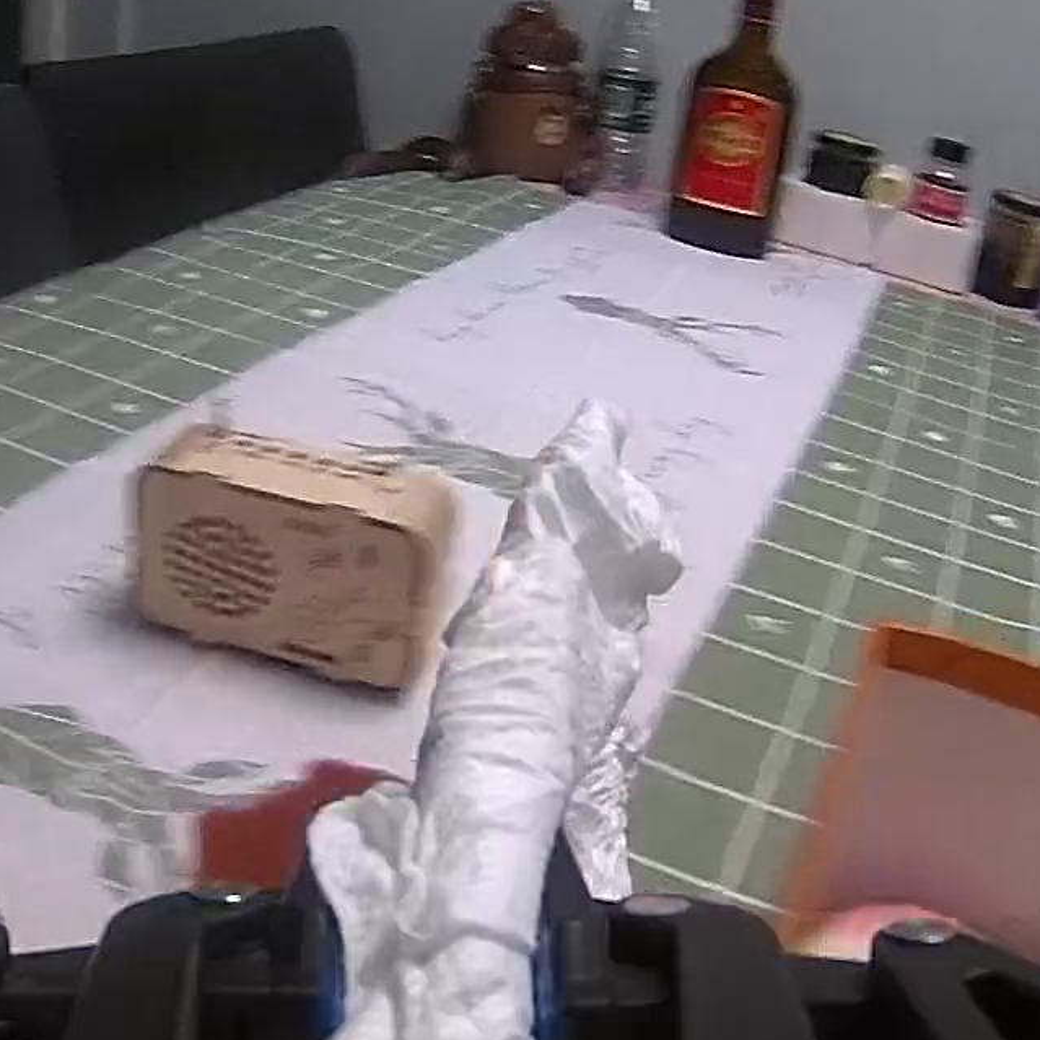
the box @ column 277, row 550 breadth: 3.0 inches
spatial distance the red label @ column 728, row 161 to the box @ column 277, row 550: 27.9 inches
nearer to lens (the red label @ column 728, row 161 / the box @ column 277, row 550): The box
